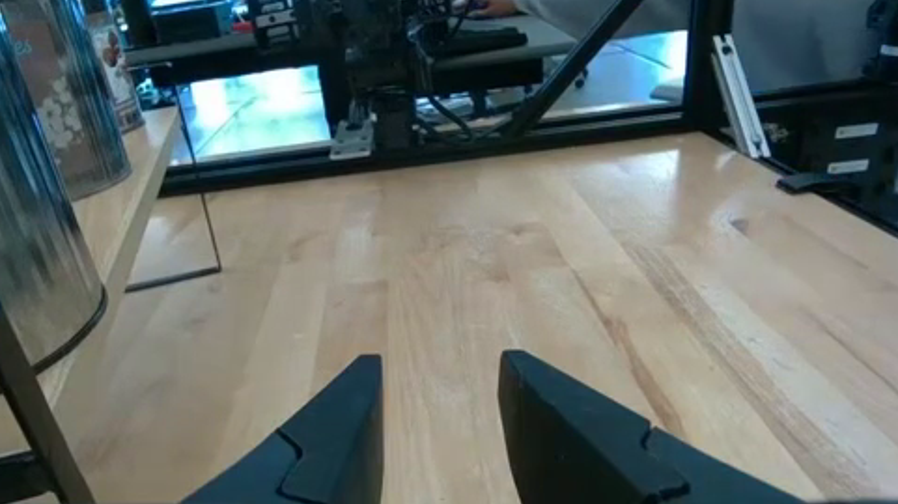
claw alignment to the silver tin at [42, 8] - 15.6 cm left, 7.2 cm up.
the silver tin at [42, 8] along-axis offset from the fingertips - 18.2 cm.
